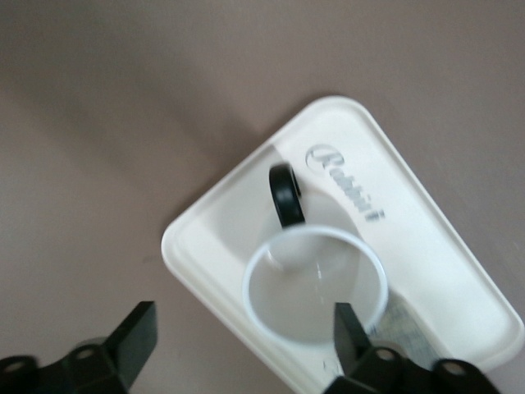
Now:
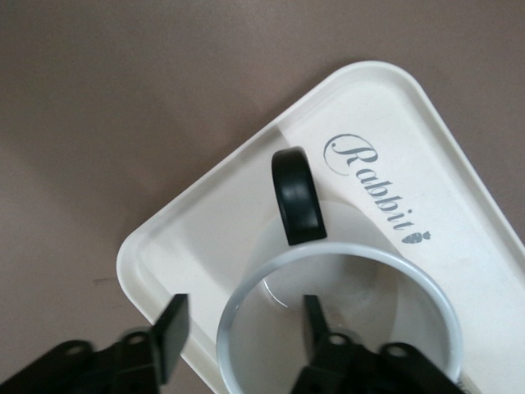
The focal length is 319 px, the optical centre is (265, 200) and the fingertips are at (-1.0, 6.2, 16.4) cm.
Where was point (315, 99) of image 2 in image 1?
[297, 123]
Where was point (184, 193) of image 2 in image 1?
[207, 194]
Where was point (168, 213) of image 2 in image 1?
[196, 208]
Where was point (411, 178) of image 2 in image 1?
[369, 175]
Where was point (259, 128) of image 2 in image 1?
[258, 145]
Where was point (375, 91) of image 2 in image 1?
[340, 115]
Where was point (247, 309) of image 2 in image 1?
[258, 272]
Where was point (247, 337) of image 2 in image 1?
[259, 290]
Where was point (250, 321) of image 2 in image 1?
[260, 280]
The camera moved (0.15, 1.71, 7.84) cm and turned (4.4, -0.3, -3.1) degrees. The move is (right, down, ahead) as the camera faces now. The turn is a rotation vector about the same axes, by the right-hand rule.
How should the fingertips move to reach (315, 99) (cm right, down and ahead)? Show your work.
Match in image 1: (297, 123)
Lens distortion: small
With the camera's turn undone = (297, 123) rotated by (-4.4, 0.3, 3.1) degrees = (302, 150)
Disparity in y = 150 - 99 = 51 px
Pixels from centre = 150 - 200 = -50 px
Depth = (focal length * move down - pixels from centre * move ahead) / disparity = (319 * 1.71 - (-50) * 7.84) / 51 = (545.49 - (-392)) / 51 = 937.49 / 51 = 18.4 cm
Right of the camera = (x - centre x) * depth / focal length = (315 - 265) * 18.4 / 319 = 2.9 cm
Down from the camera = (y - centre y) * depth / focal length = (99 - 200) * 18.4 / 319 = -5.8 cm
From the fingertips = (right, down, depth) - fingertips = (2.9, -5.8, 18.4) - (-1.0, 6.2, 16.4) = (3.9, -12.0, 2.0) cm
Is that point where the fingertips would close? no
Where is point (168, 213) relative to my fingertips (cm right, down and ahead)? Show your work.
Match in image 1: (196, 208)
Lens distortion: small
With the camera's turn undone = (196, 208) rotated by (-4.4, 0.3, 3.1) degrees = (196, 229)
Disparity in x = 196 - 168 = 28 px
Pixels from centre = 196 - 265 = -69 px
Depth = (focal length * move right - pixels from centre * move ahead) / disparity = (319 * 0.15 - (-69) * 7.84) / 28 = (47.85 - (-540.96)) / 28 = 588.81 / 28 = 21.0 cm
Right of the camera = (x - centre x) * depth / focal length = (168 - 265) * 21.0 / 319 = -6.4 cm
Down from the camera = (y - centre y) * depth / focal length = (213 - 200) * 21.0 / 319 = 0.9 cm
From the fingertips = (right, down, depth) - fingertips = (-6.4, 0.9, 21.0) - (-1.0, 6.2, 16.4) = (-5.4, -5.3, 4.6) cm
Is that point where the fingertips would close? no
